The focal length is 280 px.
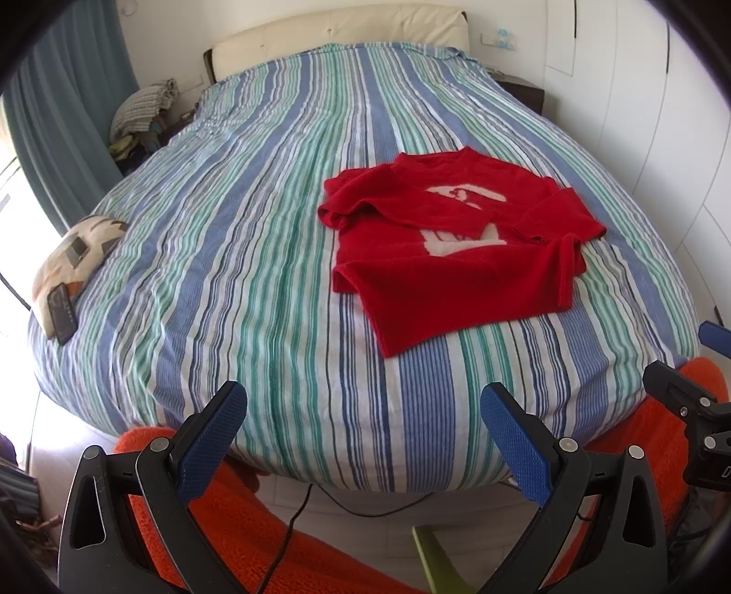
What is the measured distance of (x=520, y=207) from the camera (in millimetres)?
382

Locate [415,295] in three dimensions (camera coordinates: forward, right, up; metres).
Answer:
(0.292, 0.057, 0.008)

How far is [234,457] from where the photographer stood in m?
0.290

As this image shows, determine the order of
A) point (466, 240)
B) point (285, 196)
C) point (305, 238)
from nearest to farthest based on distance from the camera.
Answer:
point (466, 240) < point (305, 238) < point (285, 196)

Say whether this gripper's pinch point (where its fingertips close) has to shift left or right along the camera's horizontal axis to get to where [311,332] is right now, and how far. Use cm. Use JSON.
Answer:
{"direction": "left", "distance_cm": 5.5}

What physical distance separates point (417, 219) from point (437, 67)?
1318 mm

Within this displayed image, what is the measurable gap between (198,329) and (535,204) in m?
0.541

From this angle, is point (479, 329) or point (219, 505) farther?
point (479, 329)

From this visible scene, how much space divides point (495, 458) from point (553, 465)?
9.83 inches

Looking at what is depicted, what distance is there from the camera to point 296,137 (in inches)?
26.11

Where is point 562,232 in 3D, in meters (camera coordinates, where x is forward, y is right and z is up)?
(0.344, 0.307, 0.107)

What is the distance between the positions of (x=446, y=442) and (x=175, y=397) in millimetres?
319

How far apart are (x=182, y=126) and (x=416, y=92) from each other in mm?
1700

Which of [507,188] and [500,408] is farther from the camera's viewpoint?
[507,188]

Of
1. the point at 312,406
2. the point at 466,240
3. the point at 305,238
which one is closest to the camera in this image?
the point at 312,406

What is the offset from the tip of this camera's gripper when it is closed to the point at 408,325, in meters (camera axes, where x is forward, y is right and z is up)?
(0.153, 0.048, 0.012)

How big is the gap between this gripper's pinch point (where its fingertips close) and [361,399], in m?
0.147

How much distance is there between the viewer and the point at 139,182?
0.756 metres

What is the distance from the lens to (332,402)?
26.9 cm

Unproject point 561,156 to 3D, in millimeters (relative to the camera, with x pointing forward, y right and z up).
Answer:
(471, 468, 341)

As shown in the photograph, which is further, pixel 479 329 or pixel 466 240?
pixel 466 240

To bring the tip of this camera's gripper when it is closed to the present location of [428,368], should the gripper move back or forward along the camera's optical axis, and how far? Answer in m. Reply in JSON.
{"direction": "forward", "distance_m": 0.138}

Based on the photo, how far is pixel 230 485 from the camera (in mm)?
229

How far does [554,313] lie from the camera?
281 millimetres

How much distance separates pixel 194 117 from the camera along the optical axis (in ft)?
4.446

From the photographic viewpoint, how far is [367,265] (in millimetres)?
295

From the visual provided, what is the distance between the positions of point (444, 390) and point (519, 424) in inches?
7.46
